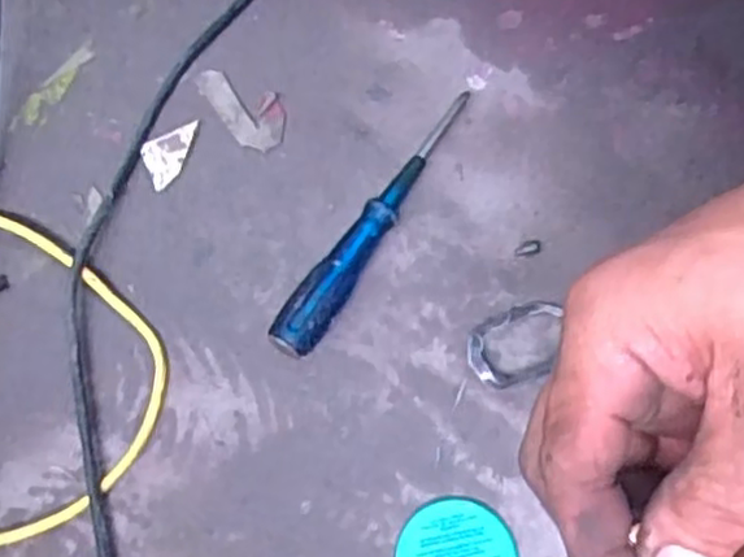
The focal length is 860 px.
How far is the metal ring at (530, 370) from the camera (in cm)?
49.1
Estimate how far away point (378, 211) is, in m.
0.498
